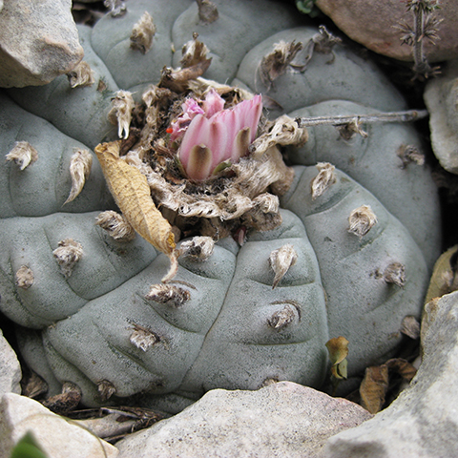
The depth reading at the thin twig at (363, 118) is 0.125 meters.
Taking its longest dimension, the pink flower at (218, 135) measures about 0.019 meters.
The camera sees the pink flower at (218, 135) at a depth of 0.115 meters.
